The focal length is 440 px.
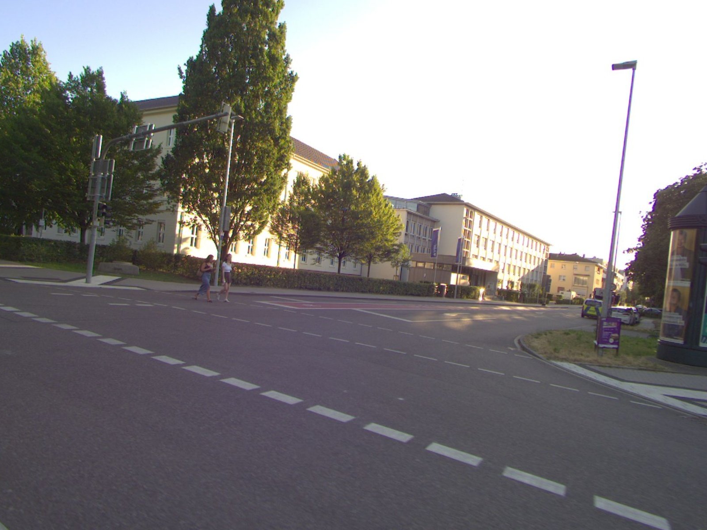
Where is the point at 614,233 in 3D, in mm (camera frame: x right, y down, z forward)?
(7858, -890, 13297)

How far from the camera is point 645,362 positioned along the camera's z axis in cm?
1287

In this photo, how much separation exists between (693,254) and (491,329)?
7.83 meters

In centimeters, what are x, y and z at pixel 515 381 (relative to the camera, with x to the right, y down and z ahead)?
(317, 219, 853)

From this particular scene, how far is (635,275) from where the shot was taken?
2994cm

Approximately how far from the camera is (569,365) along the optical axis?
11999 mm

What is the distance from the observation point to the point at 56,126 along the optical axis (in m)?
23.1

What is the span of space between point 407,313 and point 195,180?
14681 mm

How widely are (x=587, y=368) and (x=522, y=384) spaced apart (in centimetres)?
463

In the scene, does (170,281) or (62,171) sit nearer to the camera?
(170,281)

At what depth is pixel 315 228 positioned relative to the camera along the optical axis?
3492 cm

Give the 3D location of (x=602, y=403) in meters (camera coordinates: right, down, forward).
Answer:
(4.36, 2.34, 7.66)

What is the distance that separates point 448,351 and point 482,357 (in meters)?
0.86

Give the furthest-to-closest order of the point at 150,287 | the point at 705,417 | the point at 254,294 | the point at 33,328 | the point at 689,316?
the point at 254,294
the point at 150,287
the point at 689,316
the point at 705,417
the point at 33,328

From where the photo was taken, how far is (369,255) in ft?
144

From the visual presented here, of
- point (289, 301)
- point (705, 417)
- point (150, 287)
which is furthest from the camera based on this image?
point (289, 301)

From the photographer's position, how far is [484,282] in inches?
2489

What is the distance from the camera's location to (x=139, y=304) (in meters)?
12.0

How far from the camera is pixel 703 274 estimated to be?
13261mm

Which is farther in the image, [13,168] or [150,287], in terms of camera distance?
[13,168]

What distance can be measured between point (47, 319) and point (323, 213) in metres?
31.3

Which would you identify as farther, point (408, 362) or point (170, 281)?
point (170, 281)

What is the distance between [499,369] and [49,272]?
61.2 feet
